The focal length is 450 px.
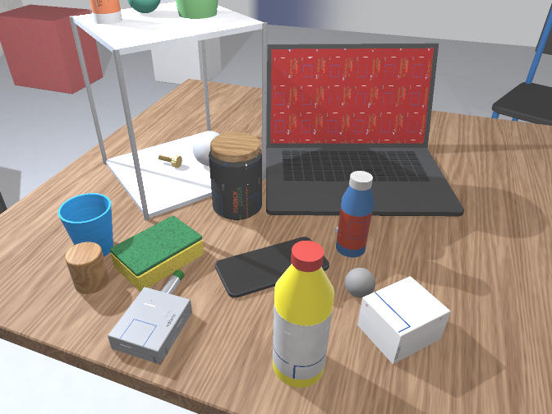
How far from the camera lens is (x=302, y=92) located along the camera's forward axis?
2.946 feet

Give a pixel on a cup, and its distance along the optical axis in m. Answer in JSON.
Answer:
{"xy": [85, 212], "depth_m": 0.673}

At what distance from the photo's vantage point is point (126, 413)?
4.354 ft

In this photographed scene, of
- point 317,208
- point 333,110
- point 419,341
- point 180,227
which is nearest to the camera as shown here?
point 419,341

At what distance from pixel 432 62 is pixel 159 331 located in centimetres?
71.2

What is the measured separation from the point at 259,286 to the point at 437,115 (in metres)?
0.708

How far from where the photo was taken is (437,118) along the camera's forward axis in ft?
3.544

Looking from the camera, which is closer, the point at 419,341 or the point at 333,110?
the point at 419,341

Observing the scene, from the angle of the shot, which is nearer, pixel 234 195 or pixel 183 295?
pixel 183 295

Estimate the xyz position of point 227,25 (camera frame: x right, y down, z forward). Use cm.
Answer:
(-7.3, -27.6, 68.1)

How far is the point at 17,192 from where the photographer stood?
225.8 centimetres

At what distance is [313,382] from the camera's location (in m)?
0.504

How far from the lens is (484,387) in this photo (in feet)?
1.680

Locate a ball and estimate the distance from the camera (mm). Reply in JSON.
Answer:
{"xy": [360, 282], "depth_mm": 590}

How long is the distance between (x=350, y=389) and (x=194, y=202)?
16.44 inches

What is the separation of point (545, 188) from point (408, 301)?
468 millimetres

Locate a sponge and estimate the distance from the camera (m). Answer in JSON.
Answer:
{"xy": [157, 252], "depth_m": 0.623}

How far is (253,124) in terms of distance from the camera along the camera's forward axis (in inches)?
41.07

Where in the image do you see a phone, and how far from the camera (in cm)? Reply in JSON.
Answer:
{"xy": [257, 268], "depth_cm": 64.3}

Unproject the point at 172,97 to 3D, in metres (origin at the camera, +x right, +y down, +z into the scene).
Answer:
(-0.271, -0.288, 1.169)

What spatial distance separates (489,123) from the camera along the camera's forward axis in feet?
3.483
